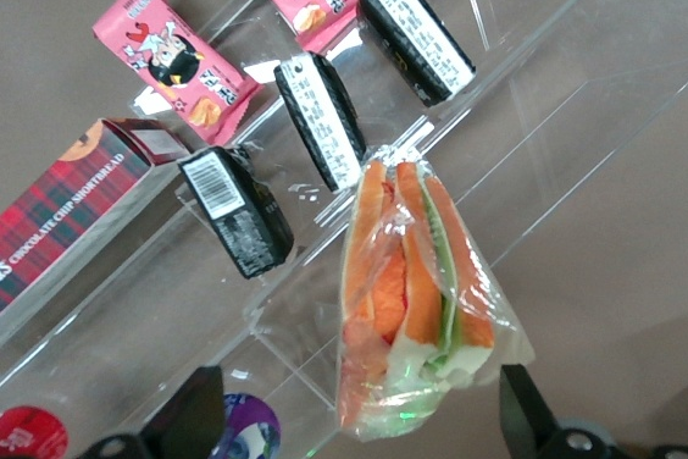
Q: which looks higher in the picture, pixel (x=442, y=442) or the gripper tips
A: the gripper tips
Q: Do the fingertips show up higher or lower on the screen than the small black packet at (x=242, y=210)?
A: lower
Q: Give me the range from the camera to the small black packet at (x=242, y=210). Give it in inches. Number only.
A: 9.9
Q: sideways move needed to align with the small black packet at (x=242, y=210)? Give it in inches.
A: left 2.9
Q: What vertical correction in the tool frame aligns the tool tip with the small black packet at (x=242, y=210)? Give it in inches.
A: up 1.5
